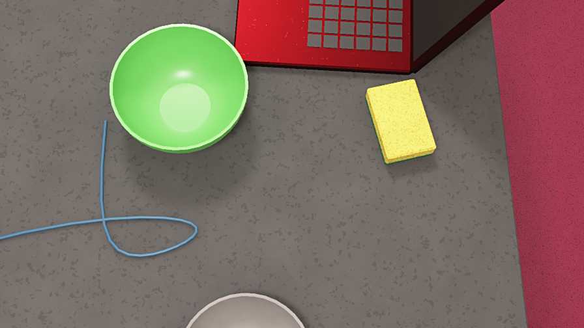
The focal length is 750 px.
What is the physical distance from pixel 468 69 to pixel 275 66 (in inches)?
9.00

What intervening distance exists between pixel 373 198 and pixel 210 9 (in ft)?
0.987

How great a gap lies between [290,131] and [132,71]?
189 mm

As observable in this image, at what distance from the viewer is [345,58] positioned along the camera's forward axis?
2.861 ft

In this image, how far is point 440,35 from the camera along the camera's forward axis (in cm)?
81.0

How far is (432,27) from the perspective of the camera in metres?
0.830

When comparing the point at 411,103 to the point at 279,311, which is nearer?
the point at 279,311

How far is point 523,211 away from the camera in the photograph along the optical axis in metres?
1.788

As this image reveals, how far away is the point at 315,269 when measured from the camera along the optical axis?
80.5cm

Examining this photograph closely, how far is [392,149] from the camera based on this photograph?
825 millimetres

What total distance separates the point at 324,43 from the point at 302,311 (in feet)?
1.018

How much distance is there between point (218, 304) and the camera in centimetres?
75.9

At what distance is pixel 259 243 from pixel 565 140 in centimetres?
126.5

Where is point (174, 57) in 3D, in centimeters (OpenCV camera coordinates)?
(-13.5, -12.2, 85.7)

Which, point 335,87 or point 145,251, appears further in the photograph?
point 335,87

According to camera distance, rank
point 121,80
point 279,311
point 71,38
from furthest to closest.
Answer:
point 71,38
point 121,80
point 279,311

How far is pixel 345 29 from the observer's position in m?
0.883

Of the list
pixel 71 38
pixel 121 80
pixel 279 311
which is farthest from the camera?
pixel 71 38

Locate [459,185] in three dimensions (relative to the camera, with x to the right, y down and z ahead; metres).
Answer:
(0.188, 0.024, 0.840)

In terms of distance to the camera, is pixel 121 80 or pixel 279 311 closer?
pixel 279 311

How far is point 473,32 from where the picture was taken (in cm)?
90.1

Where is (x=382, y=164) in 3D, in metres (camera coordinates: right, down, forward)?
(0.102, 0.000, 0.845)

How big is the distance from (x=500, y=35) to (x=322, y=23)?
1176 mm
